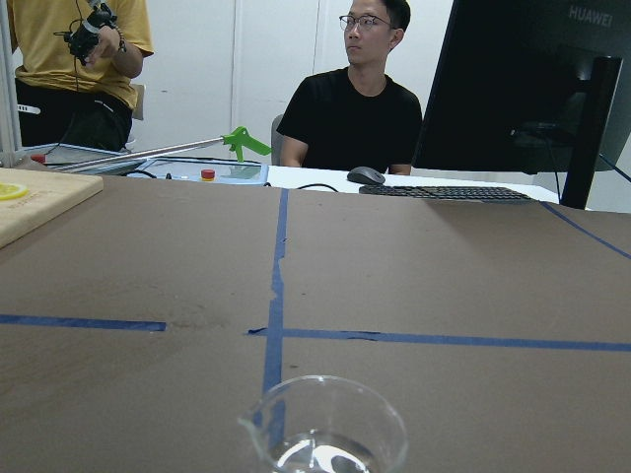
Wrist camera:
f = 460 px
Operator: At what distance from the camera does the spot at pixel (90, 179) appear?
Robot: 56.0 cm
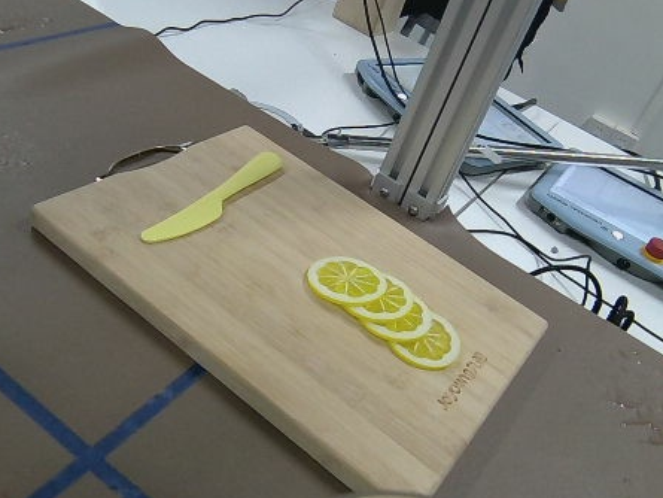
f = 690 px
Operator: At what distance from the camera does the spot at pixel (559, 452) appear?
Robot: 47.4 cm
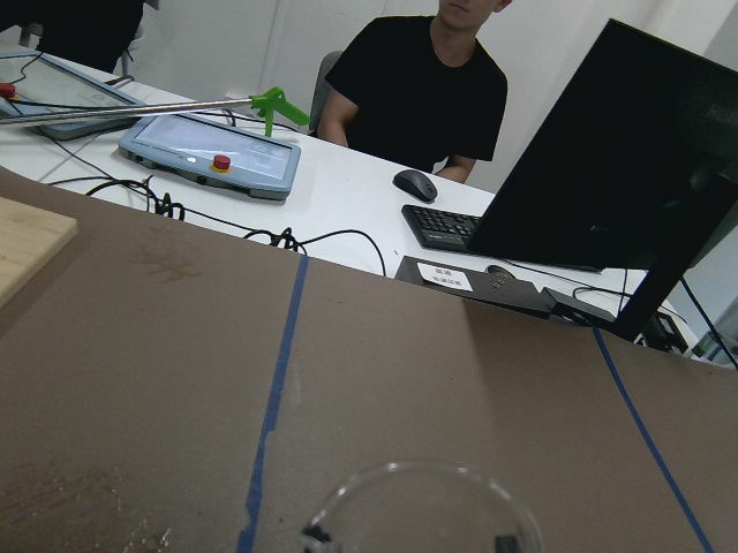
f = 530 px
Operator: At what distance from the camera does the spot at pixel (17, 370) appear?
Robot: 39.5 cm
